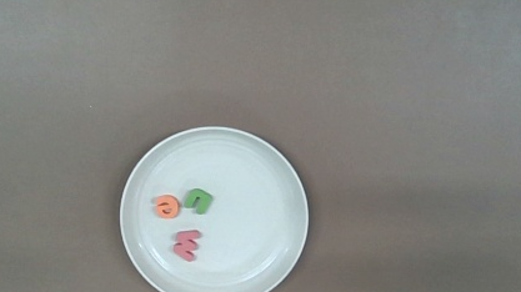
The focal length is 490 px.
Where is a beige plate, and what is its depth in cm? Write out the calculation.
Position in the image: (250, 272)
Edges: (120, 217), (309, 217)
Apparent size = 309 - 120 = 189 px
Physical size: about 19.9 cm
Distance = focal length * physical size / apparent size = 490 * 19.9 / 189 = 51.6 cm
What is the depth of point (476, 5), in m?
0.486
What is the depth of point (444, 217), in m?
0.536
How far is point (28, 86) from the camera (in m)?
0.500
